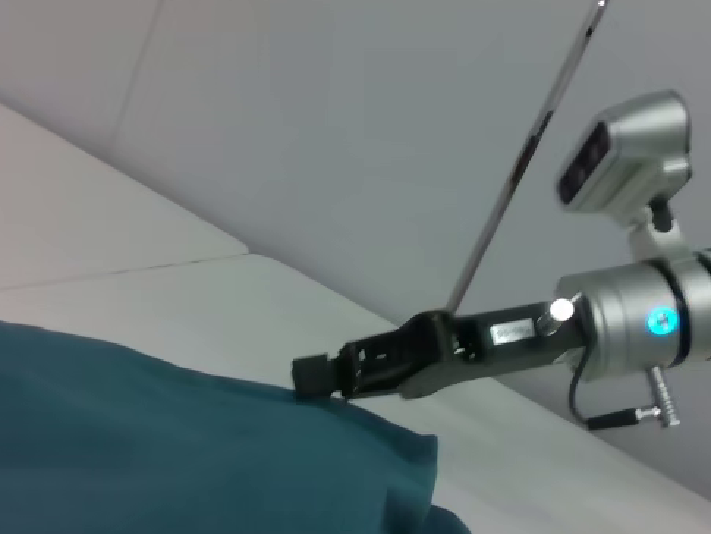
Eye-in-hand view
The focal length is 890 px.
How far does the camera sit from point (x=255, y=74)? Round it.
33 inches.
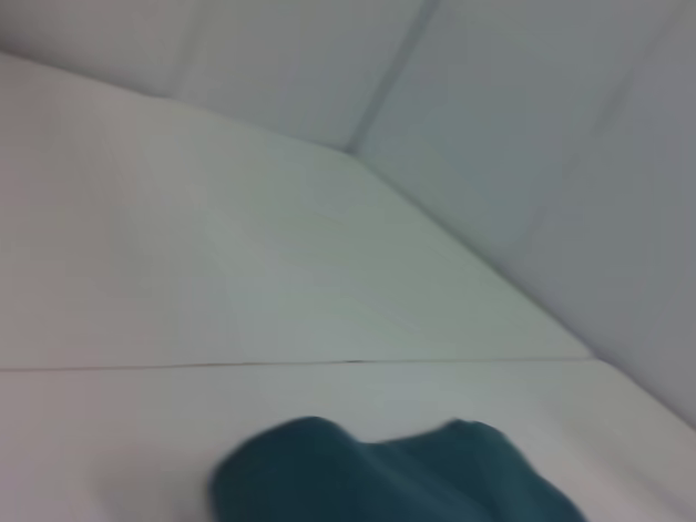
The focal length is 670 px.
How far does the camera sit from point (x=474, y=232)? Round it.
42 inches.
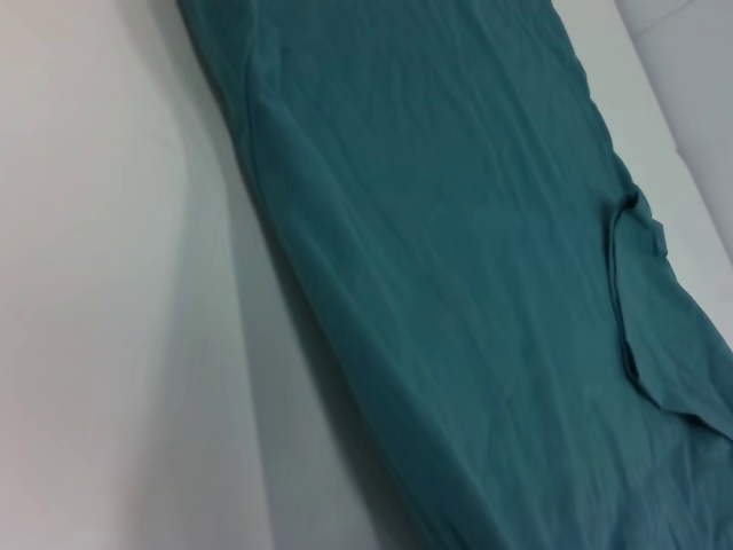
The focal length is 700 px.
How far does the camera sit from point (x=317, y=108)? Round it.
13 inches.
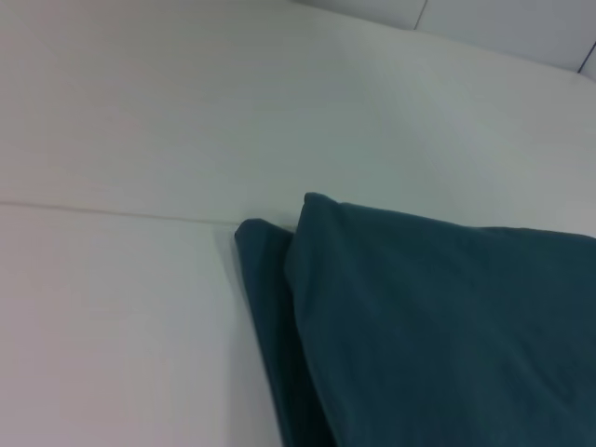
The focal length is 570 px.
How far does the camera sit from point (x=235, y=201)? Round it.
15 inches.
